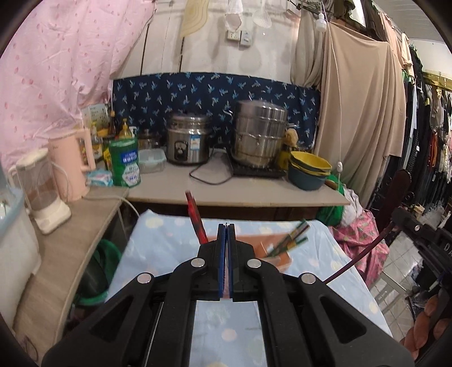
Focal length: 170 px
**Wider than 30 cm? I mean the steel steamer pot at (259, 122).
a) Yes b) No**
b

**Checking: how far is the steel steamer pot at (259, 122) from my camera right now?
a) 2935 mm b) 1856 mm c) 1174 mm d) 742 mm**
d

